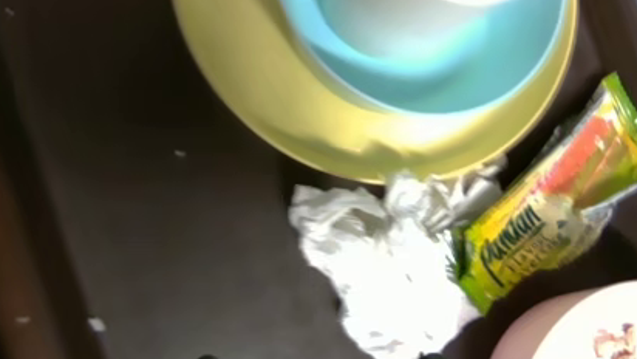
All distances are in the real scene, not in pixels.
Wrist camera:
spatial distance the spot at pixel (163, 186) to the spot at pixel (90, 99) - 4.7 cm
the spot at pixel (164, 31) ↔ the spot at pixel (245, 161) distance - 6.6 cm
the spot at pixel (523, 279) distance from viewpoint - 23.7 cm
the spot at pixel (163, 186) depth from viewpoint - 21.4 cm
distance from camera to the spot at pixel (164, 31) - 22.1 cm
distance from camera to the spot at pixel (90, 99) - 21.2 cm
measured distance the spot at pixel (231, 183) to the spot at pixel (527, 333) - 14.3 cm
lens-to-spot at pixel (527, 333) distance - 21.3 cm
